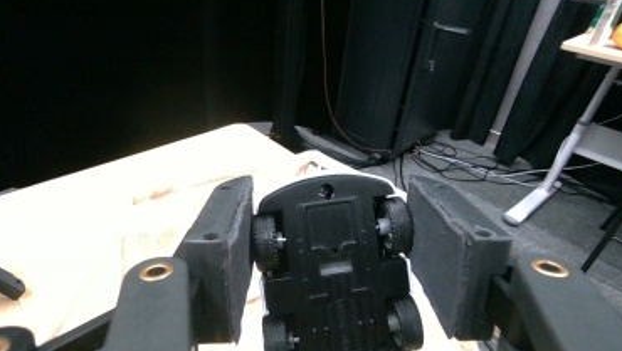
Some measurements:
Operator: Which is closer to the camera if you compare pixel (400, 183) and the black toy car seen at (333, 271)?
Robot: The black toy car seen at (333, 271)
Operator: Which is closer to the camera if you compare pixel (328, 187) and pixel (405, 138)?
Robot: Pixel (328, 187)
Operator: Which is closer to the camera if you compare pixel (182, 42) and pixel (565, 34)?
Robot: Pixel (182, 42)
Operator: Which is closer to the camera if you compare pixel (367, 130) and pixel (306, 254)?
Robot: Pixel (306, 254)
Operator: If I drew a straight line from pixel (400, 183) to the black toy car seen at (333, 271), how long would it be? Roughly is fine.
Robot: 1.6 m
